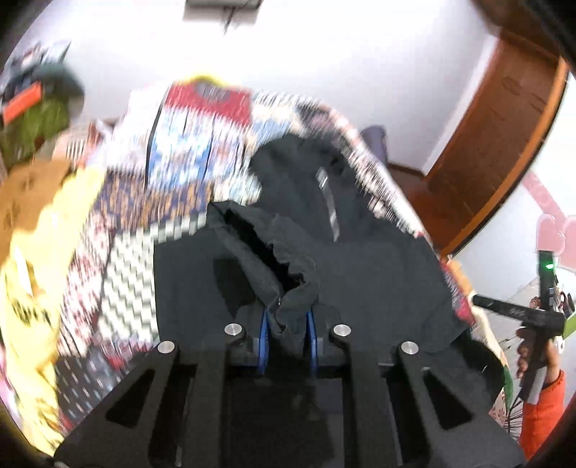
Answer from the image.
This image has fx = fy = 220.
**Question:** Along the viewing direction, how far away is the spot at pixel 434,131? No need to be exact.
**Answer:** 61 inches

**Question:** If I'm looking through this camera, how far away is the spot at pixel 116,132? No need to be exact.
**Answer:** 13 inches

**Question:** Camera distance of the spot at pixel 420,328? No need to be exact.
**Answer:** 10 inches

